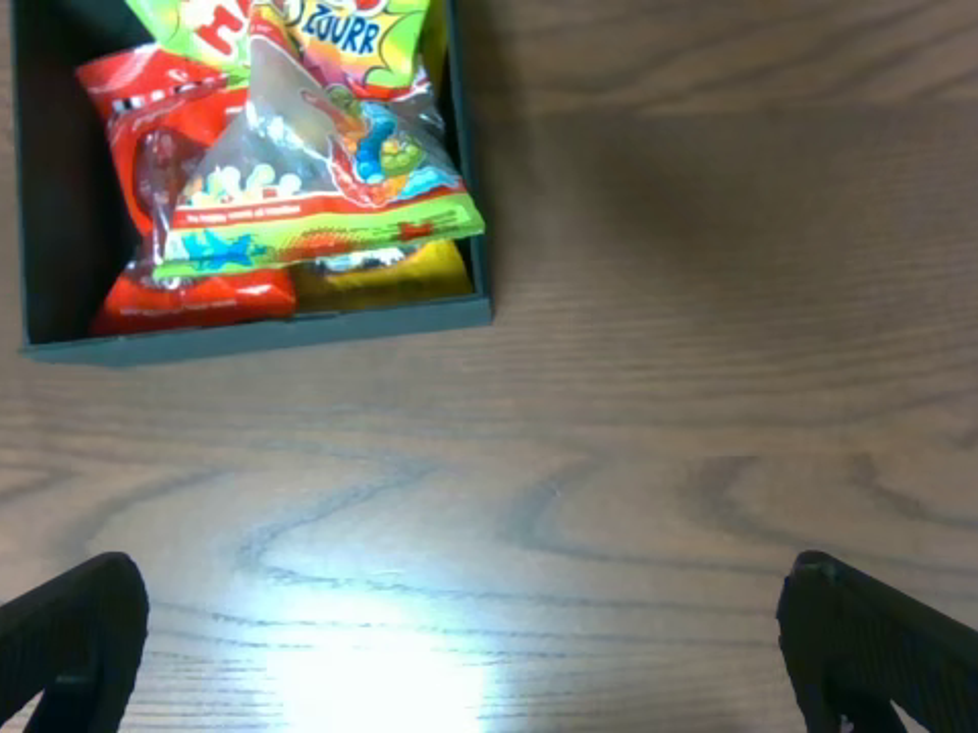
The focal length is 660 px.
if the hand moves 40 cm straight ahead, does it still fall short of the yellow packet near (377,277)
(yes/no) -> No
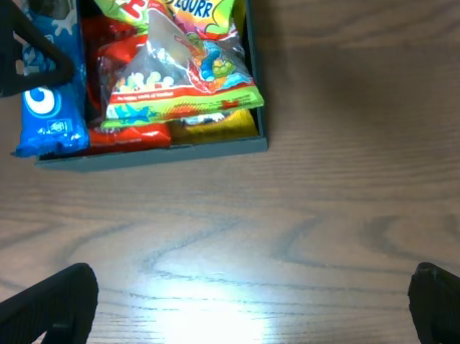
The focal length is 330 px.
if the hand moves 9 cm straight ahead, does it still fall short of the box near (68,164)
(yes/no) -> Yes
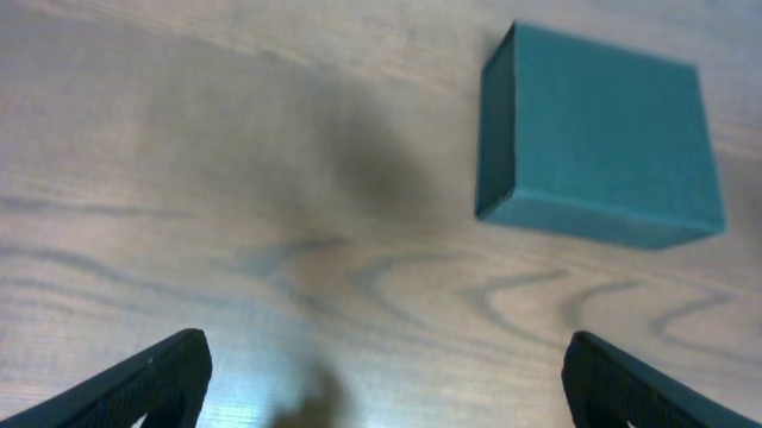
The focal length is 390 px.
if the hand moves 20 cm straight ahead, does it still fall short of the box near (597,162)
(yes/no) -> Yes
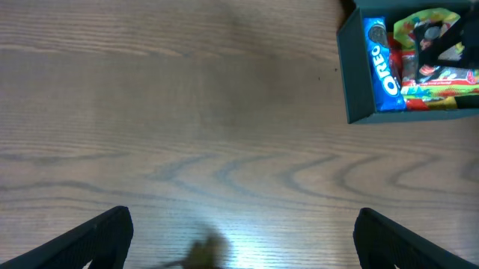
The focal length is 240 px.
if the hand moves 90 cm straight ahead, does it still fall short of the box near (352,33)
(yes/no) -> No
